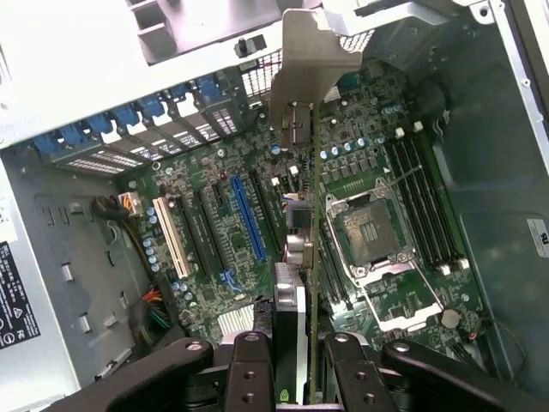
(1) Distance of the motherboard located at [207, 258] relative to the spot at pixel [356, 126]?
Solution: Roughly 21.0 cm
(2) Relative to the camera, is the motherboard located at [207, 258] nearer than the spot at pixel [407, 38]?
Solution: No
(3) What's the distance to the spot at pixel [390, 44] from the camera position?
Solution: Roughly 27.5 cm
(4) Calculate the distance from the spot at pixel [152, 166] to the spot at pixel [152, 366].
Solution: Roughly 29.9 cm
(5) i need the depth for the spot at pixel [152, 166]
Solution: Roughly 35.8 cm
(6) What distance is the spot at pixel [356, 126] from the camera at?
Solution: Roughly 35.5 cm
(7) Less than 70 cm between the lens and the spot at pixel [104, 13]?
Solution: Yes
